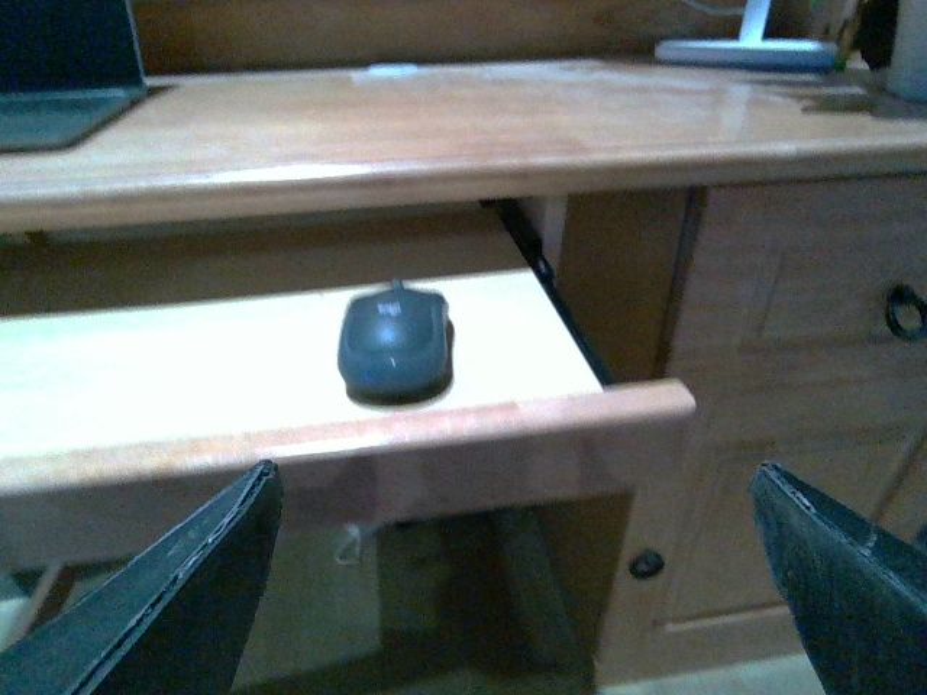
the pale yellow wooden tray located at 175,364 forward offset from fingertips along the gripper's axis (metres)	0.20
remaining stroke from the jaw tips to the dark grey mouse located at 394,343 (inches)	7
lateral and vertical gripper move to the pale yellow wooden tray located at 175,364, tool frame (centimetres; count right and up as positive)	-17, -10
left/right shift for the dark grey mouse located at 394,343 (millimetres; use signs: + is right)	-41
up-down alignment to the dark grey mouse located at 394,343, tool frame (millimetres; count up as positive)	-64
